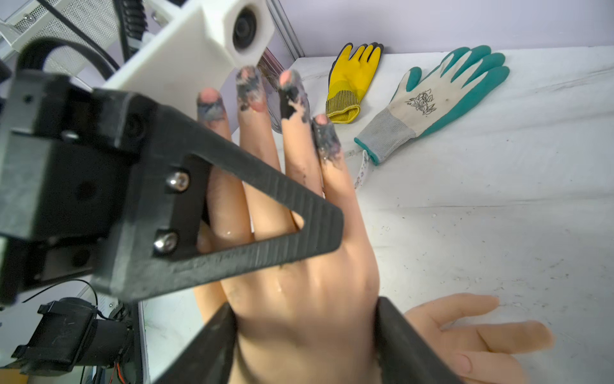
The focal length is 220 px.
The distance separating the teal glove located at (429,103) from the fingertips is 34.0 centimetres.
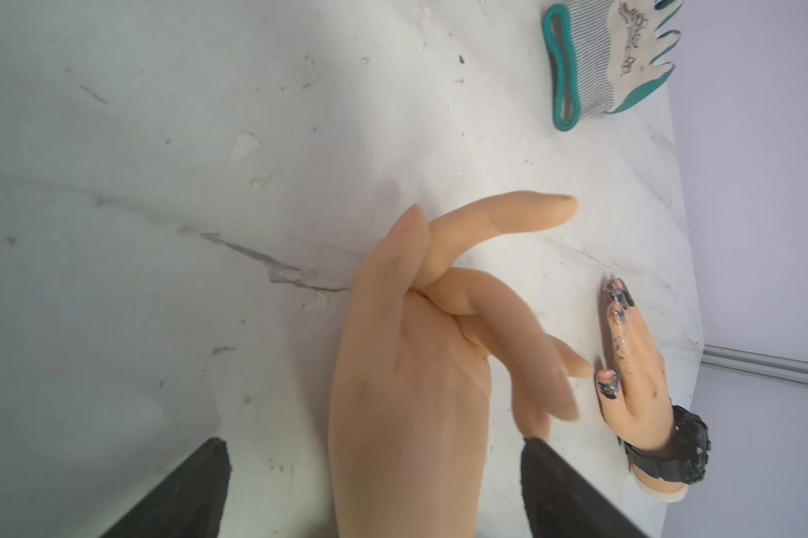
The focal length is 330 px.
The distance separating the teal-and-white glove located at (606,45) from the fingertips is 28.9 centimetres.
